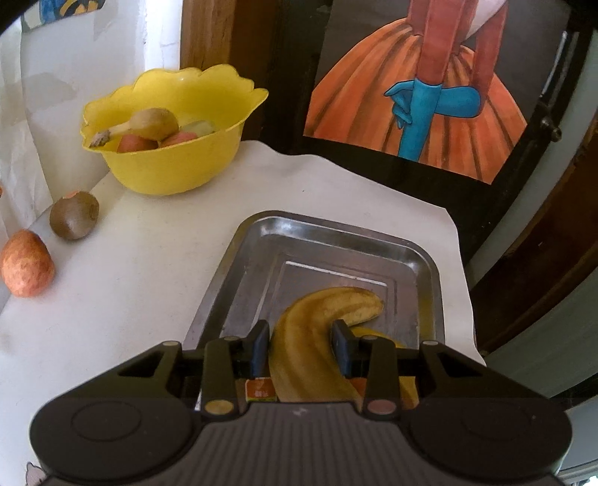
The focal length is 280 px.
Looking at the point at (291, 292) and the point at (400, 420), the camera sits closer to the point at (400, 420).
The point at (168, 126) lies at roughly 23.6 centimeters from the camera.
The straight-line distance between the point at (418, 227) and the point at (262, 299) is 22.8 centimeters.
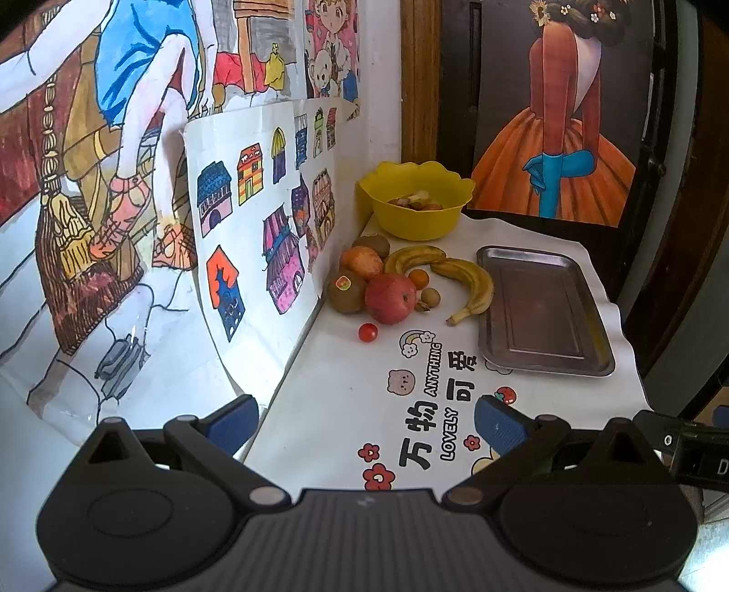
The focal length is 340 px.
Looking at the point at (352, 274) and the point at (585, 90), the camera sits closer to the point at (352, 274).
The point at (536, 252) lies at roughly 58.6 centimeters from the camera.
The straight-line distance between the point at (536, 252) and the point at (469, 251) is 13.6 centimeters.
